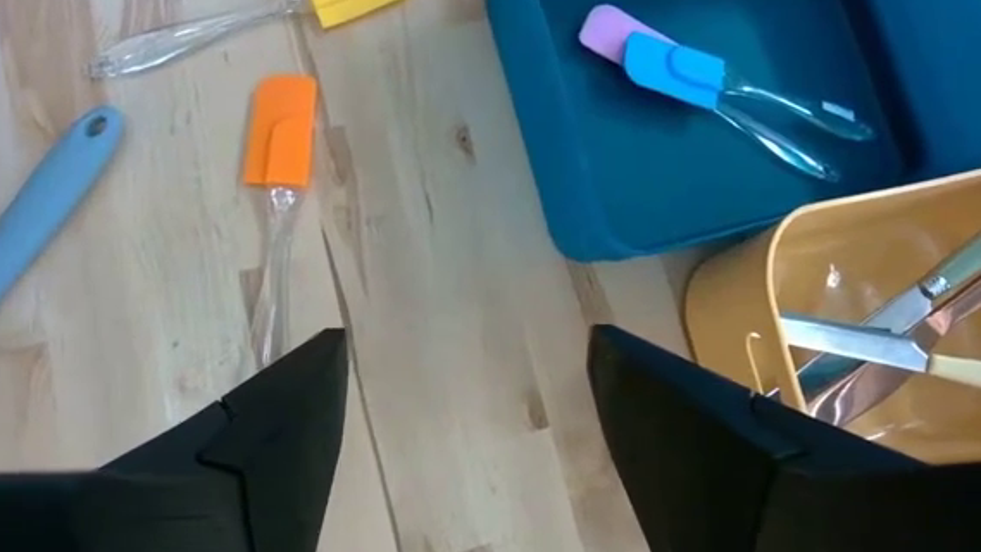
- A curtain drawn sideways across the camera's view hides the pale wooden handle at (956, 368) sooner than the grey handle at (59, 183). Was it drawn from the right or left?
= right
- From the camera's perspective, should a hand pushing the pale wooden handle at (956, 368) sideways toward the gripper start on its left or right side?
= right
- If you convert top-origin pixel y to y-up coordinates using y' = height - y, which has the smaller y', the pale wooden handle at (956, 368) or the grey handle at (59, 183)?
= the pale wooden handle
